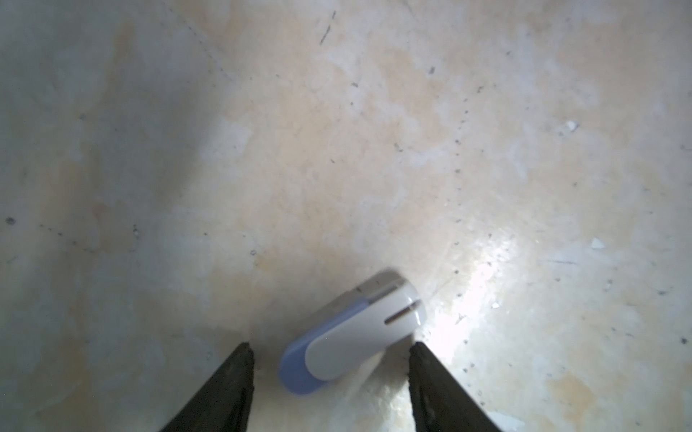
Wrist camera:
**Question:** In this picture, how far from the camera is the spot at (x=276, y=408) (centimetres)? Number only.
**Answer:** 9.7

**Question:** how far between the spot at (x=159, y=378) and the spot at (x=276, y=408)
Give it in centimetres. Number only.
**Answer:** 4.8

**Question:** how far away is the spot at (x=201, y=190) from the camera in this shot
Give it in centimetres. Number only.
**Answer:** 9.4

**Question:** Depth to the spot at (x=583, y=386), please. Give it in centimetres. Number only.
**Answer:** 9.5

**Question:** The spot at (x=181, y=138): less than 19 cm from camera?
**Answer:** yes

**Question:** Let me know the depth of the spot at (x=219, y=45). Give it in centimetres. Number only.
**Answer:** 9.1

